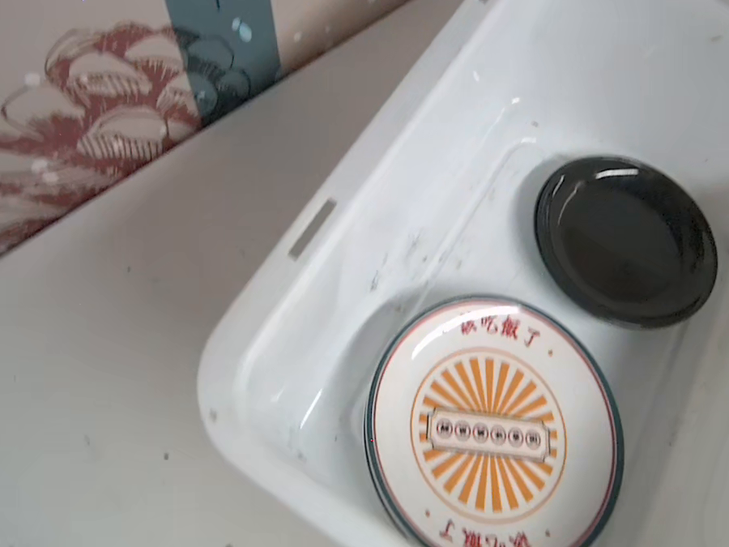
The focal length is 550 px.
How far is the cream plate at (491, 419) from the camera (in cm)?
35.7
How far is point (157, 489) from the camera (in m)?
0.359
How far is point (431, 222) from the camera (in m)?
0.449
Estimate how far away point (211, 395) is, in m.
0.239
